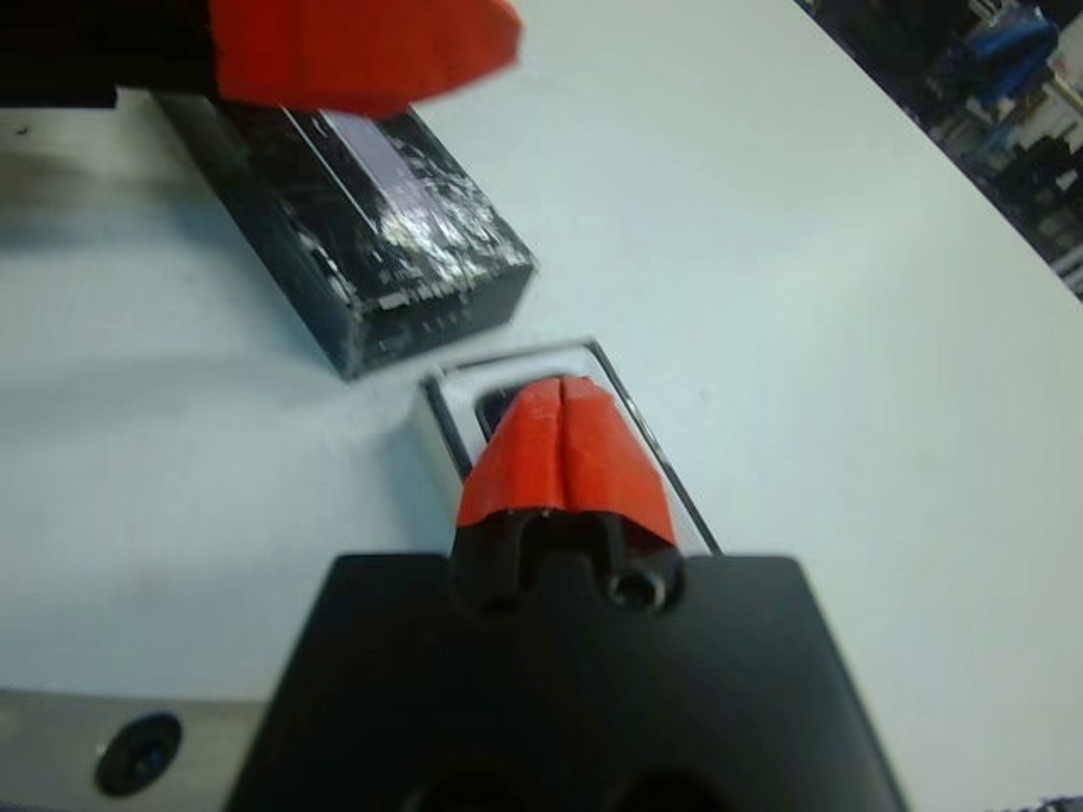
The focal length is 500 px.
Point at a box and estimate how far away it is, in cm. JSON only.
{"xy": [396, 261], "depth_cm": 11.2}
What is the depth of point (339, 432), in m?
0.114
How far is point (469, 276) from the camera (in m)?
0.120
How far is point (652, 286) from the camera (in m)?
0.188
